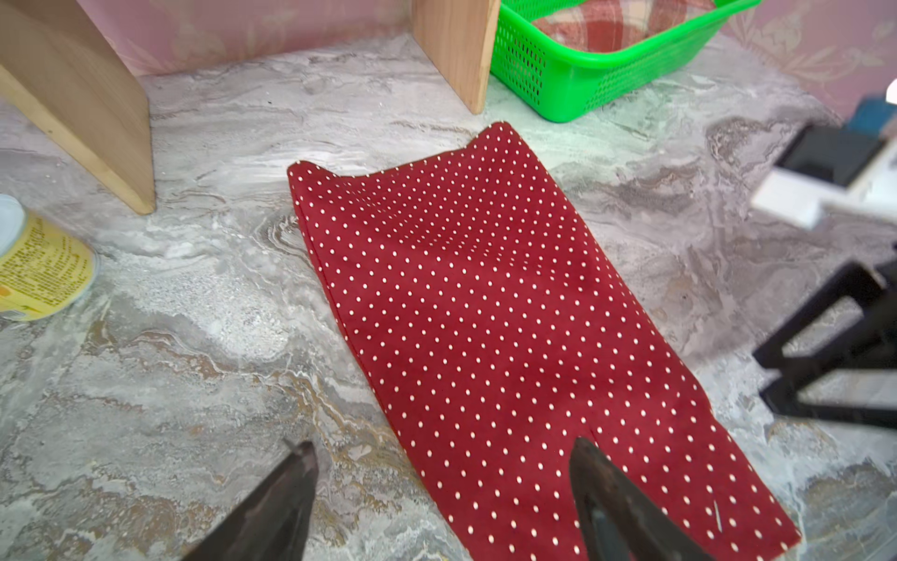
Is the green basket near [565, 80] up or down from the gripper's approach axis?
up
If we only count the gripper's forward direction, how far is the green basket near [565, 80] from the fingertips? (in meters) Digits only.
0.348
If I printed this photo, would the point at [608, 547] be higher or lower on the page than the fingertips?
Lower
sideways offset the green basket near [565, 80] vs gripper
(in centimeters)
13.6 right
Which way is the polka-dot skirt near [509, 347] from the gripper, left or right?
right
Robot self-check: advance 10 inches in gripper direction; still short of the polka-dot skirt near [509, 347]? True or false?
False
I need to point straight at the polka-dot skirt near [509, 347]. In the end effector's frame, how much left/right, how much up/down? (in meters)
0.054 right; 0.082 down
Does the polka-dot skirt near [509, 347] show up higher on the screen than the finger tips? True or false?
True
